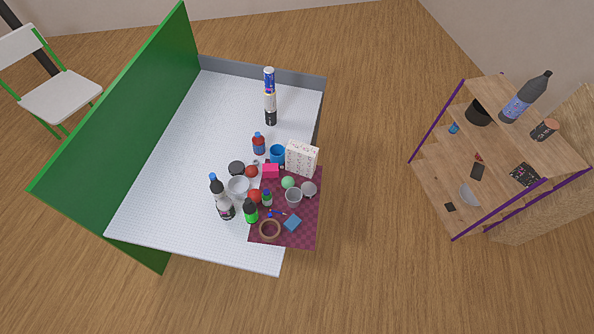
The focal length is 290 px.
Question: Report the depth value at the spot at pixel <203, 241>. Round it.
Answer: 1.3 m

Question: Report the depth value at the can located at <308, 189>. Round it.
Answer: 1.4 m

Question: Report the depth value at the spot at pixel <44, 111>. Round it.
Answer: 2.1 m

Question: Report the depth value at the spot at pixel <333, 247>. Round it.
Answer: 2.1 m

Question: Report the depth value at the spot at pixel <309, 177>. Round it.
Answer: 1.5 m

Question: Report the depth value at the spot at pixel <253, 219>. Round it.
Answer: 1.3 m

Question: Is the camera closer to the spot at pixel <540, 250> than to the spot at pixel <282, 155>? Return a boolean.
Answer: False

